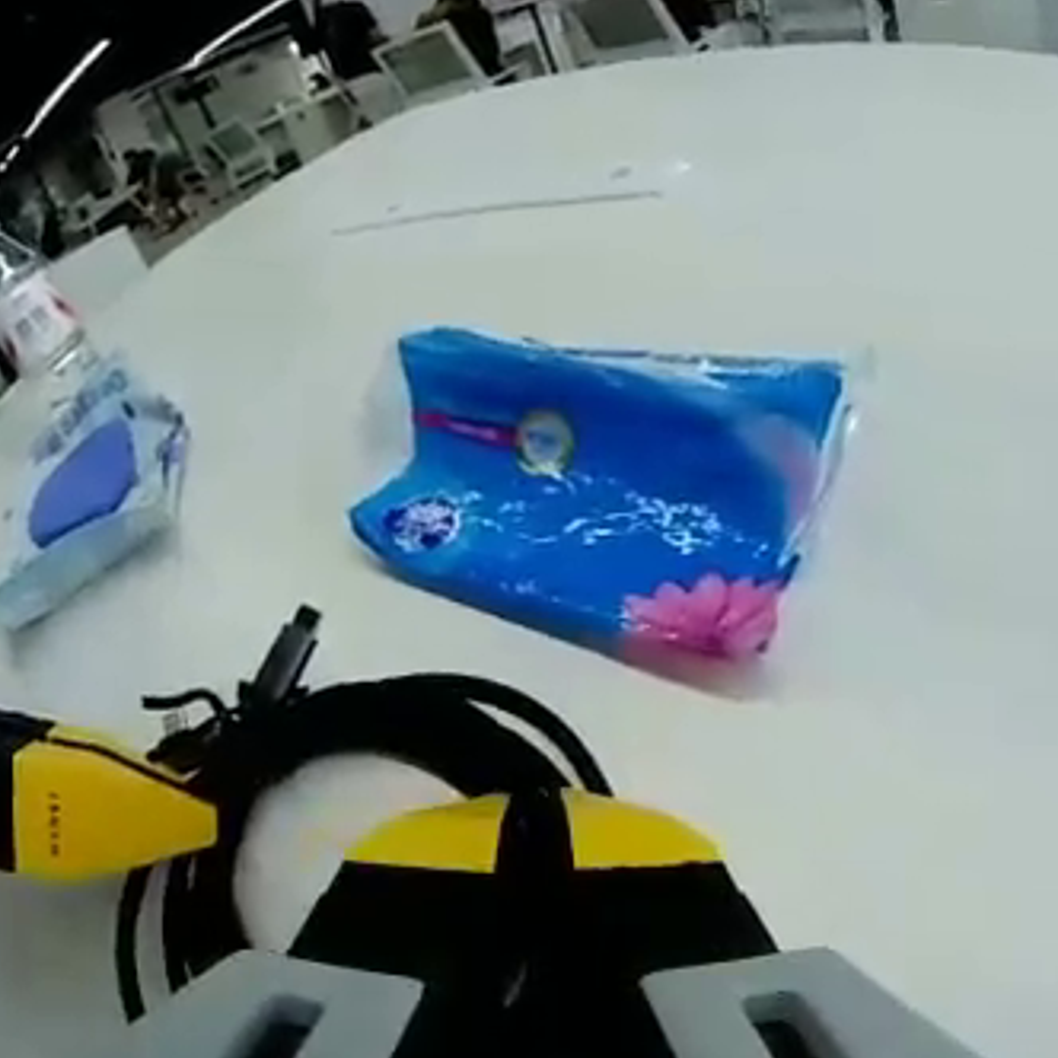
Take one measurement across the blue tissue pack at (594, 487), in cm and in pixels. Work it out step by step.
Actual span ≈ 7.7 cm
Opposite edges: (552, 635), (633, 353)
Apparent span = √((633 - 552)² + (635 - 353)²) = 293 px
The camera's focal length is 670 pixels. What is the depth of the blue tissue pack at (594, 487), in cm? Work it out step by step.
Distance from the camera = focal length × actual span / apparent span = 670 × 7.7 / 293 = 17.6 cm
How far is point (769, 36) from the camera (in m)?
2.201
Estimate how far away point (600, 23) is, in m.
2.121
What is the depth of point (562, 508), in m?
0.178
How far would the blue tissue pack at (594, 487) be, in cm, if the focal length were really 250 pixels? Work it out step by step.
Distance from the camera = focal length × actual span / apparent span = 250 × 7.7 / 293 = 6.6 cm
